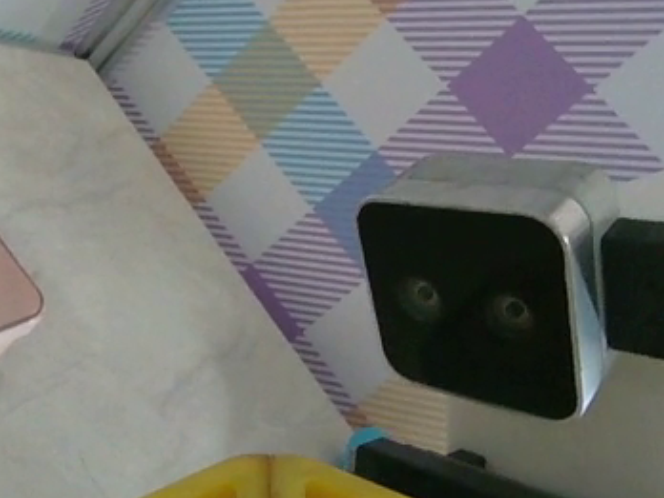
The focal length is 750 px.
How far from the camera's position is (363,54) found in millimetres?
713

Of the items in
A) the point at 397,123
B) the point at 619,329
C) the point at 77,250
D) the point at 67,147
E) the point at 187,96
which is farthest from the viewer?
the point at 187,96

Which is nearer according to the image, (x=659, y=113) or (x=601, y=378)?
(x=601, y=378)

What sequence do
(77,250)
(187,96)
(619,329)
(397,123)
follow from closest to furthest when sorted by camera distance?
1. (619,329)
2. (77,250)
3. (397,123)
4. (187,96)

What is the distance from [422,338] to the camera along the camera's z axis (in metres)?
0.147

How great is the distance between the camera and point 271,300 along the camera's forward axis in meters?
0.774

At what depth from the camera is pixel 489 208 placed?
0.415ft

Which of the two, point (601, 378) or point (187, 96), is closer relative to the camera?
point (601, 378)

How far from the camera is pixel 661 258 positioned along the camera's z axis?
0.121m

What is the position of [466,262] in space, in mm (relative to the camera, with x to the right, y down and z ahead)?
(23, 2, 133)

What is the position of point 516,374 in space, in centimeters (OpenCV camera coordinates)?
(3.2, 2.2, 13.7)

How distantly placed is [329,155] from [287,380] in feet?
0.737

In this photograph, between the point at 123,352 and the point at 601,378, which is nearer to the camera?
the point at 601,378

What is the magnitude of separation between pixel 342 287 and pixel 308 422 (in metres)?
0.158

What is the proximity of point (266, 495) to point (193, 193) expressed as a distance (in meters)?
0.737

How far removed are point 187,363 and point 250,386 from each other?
0.066m

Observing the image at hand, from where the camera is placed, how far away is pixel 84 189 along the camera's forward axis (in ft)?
1.985

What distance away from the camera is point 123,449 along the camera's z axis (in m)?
0.456

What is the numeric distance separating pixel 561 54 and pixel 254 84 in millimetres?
295

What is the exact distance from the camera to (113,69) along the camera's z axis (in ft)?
2.647

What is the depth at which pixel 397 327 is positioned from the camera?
0.490 ft

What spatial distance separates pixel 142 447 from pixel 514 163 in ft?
1.271

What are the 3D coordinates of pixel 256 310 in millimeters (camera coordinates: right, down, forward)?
(-70, 56, 691)
